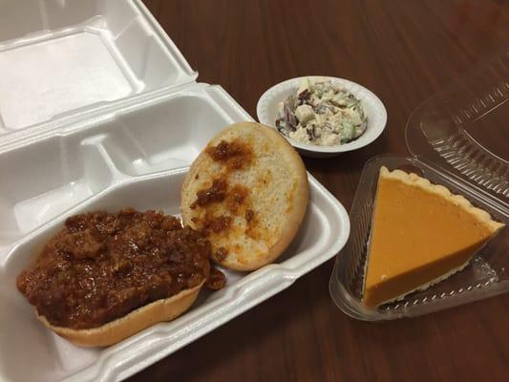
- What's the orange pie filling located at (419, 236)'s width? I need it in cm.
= 9.0
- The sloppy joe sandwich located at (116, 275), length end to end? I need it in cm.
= 11.0
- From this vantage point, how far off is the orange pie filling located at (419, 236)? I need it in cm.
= 39.2
